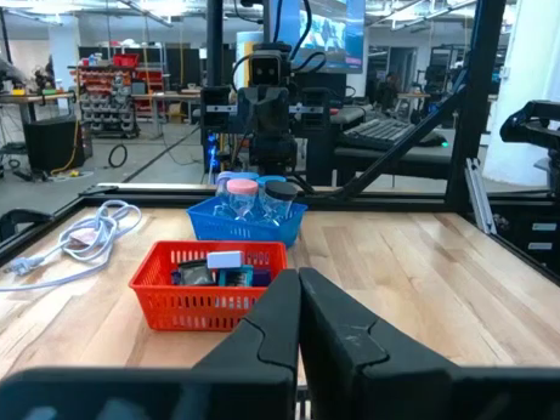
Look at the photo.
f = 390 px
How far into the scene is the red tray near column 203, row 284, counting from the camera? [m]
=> 0.39 m
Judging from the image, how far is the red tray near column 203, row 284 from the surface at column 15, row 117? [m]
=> 5.24 m
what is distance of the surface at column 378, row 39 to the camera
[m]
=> 4.23 m
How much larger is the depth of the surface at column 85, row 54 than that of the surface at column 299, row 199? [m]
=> 3.85 m
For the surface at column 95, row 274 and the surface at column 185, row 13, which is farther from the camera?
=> The surface at column 185, row 13
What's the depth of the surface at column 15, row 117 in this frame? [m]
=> 4.49 m
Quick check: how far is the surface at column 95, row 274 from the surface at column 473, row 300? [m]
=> 0.47 m
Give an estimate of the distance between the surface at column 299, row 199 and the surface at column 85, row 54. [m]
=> 4.88 m
